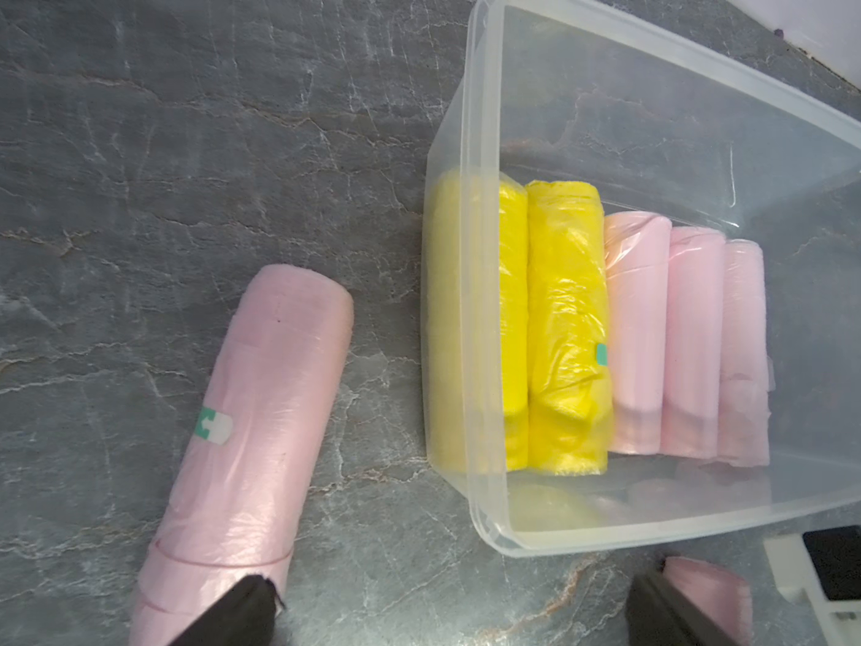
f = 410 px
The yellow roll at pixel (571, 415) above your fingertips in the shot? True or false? true
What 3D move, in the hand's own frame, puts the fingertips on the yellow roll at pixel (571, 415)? 6.3 cm to the right, 2.4 cm down, 10.6 cm forward
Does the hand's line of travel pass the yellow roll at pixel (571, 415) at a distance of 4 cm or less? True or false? false
